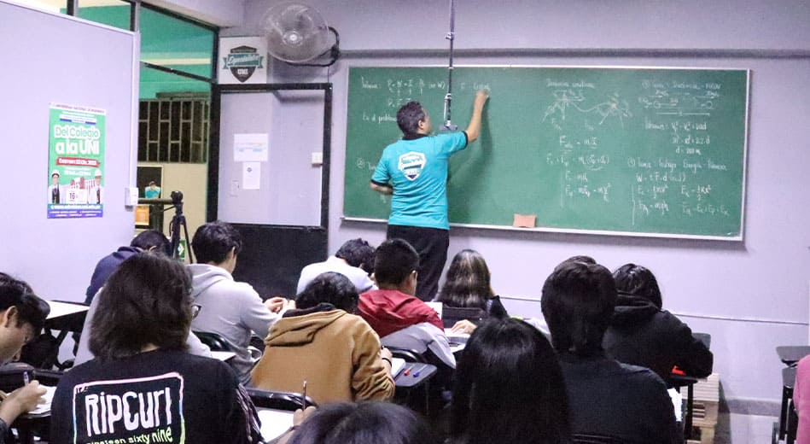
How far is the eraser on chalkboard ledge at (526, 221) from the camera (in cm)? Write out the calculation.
Edges: (513, 220), (536, 221)
Actual span ≈ 16.6 cm
Span in the image = sqrt((536 - 513)^2 + (221 - 220)^2) = 23 px
Focal length ≈ 800 px
Distance from the camera = focal length * actual span / span in the image = 800 * 16.6 / 23 = 577.4 cm
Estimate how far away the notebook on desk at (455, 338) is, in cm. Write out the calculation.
Edges: (444, 331), (470, 335)
Actual span ≈ 12.3 cm
Span in the image = sqrt((470 - 444)^2 + (335 - 331)^2) = 26 px
Distance from the camera = focal length * actual span / span in the image = 800 * 12.3 / 26 = 378.5 cm
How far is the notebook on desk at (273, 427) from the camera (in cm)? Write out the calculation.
Edges: (257, 414), (293, 414)
Actual span ≈ 10.0 cm
Span in the image = 293 - 257 = 36 px
Distance from the camera = focal length * actual span / span in the image = 800 * 10.0 / 36 = 222.2 cm
